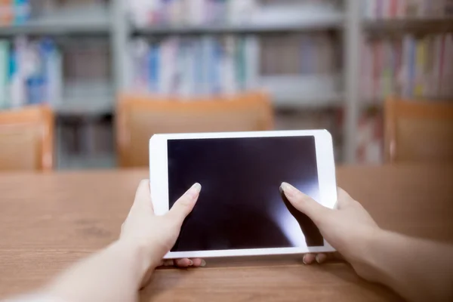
The length of the white tablet located at (x=243, y=190) is what?
=> Tip to tip, the white tablet located at (x=243, y=190) measures about 218 mm.
Compute the depth of the white tablet located at (x=243, y=190) in camera coordinates.
=> Relative to the camera, the white tablet located at (x=243, y=190) sits at a depth of 834 mm.
